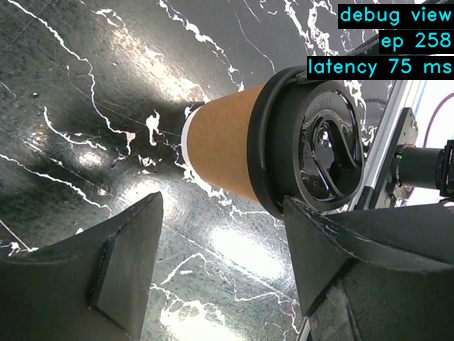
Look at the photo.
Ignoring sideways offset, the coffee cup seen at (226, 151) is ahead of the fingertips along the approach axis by 3.2 cm.
